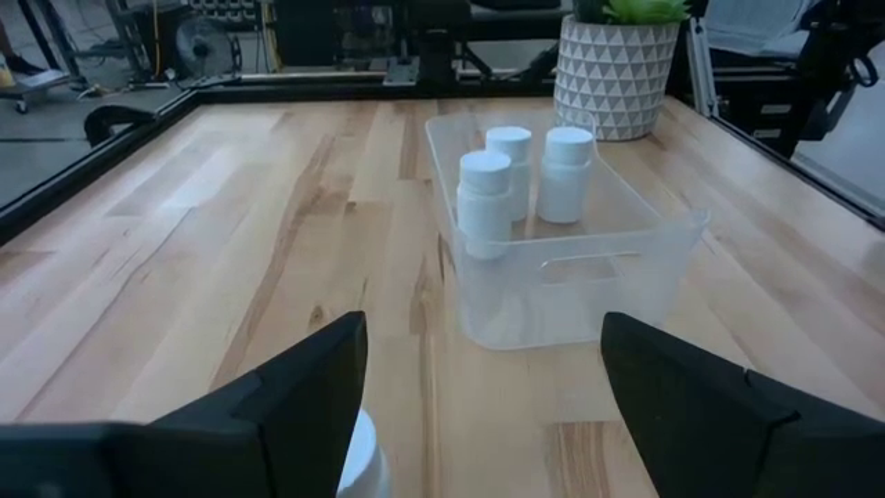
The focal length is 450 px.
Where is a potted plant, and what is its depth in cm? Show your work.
Pixel: (618, 33)
Edge pixels: (557, 62), (668, 72)
Size in pixels = sqrt((668 - 557)^2 + (72 - 62)^2) = 111 px
Real size ≈ 14.6 cm
Distance = focal length * real size / size in pixels = 450 * 14.6 / 111 = 59.2 cm
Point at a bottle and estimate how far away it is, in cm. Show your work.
Pixel: (570, 140)
Edge pixels: (540, 172), (588, 178)
Size in pixels = sqrt((588 - 540)^2 + (178 - 172)^2) = 48 px
Real size ≈ 4.0 cm
Distance = focal length * real size / size in pixels = 450 * 4.0 / 48 = 37.5 cm
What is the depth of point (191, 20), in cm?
333.0
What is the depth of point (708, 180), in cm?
50.8
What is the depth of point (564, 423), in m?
0.240
